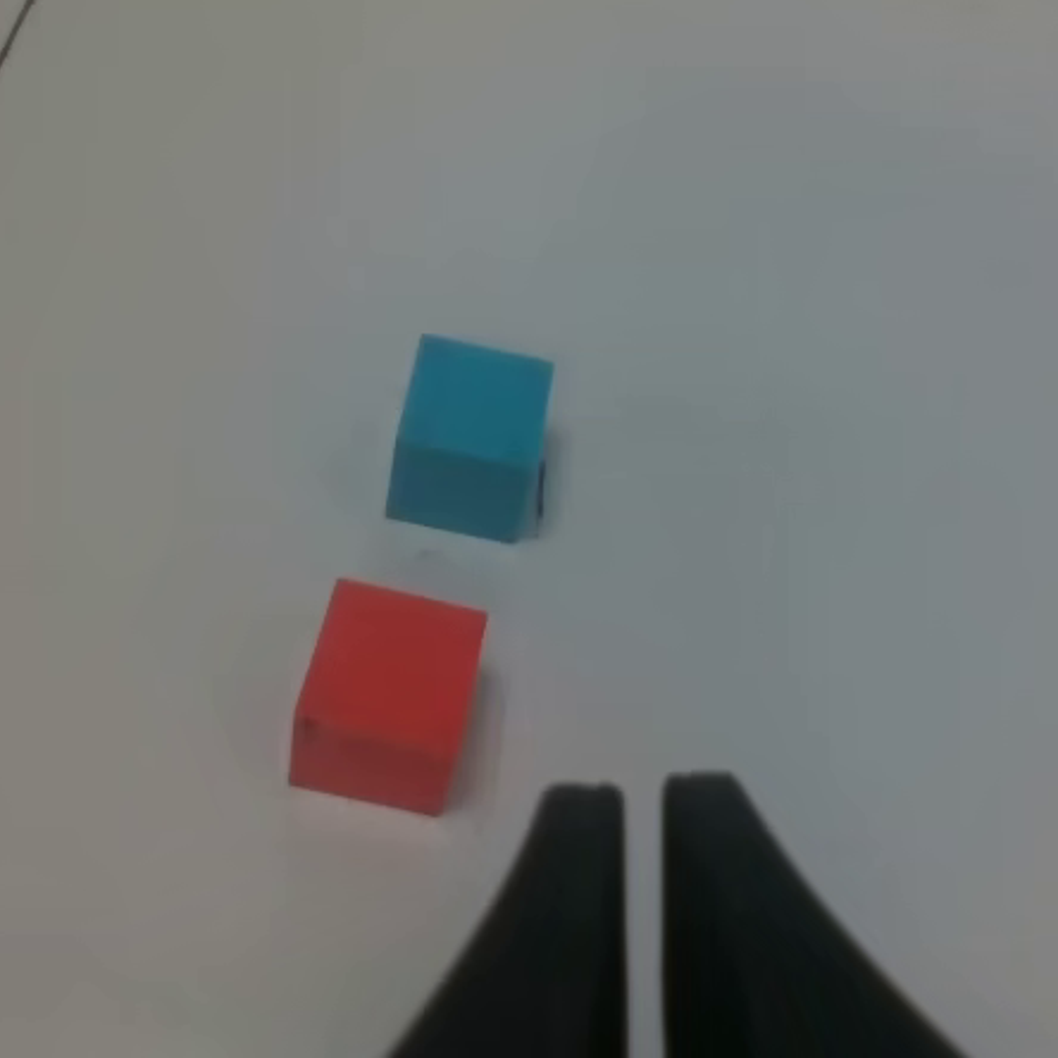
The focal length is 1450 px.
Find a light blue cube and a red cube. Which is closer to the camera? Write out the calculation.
Light blue cube: pixel (475, 434), depth ≈ 41.0 cm
Red cube: pixel (389, 692), depth ≈ 35.5 cm
Depths: 35.5 < 41.0
Closer to the camera: red cube
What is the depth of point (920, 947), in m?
0.386
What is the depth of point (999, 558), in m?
0.473
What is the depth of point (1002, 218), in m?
0.581
